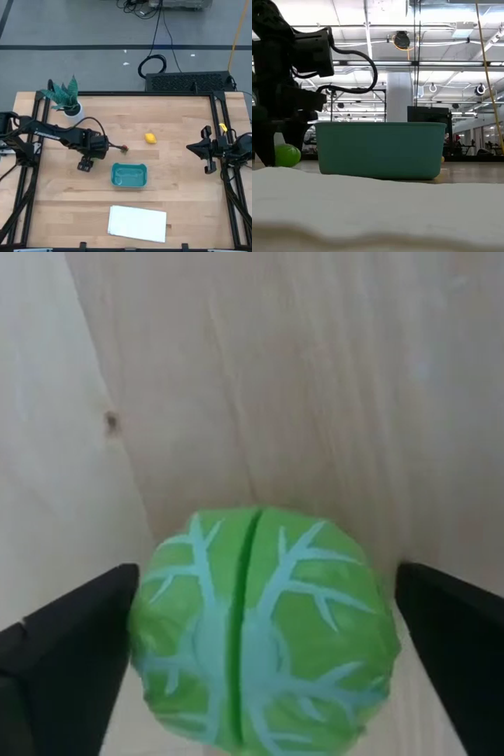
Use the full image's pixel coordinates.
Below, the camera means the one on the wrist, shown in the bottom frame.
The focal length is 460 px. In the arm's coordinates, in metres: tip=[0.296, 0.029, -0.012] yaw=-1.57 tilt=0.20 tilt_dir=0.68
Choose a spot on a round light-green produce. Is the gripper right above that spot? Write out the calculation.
Round light-green produce: pixel (266, 630)
Where the gripper would land: (276, 587)
Offset right in the image: about -0.001 m
Offset up in the image: about 0.007 m, after correcting for the viewing angle (in raw pixels, the point is below the landing spot)
Image right, in the arm's axes = (cos(yaw), sin(yaw)) = (cos(-1.57), sin(-1.57)) = (0.001, -1.000)
Image up, in the arm's axes = (-sin(yaw), cos(yaw)) = (1.000, 0.001)
Move = offset right * image right + offset up * image up = -0.001 * (0.001, -1.000) + 0.007 * (1.000, 0.001) = (0.007, 0.001) m
Target = tip + move = (0.296, 0.029) + (0.007, 0.001) = (0.303, 0.030) m
Distance to move = sqrt(0.007^2 + 0.001^2) = 0.007 m
Lined up (within 0.02 m)? 0.007 < 0.02, so yes
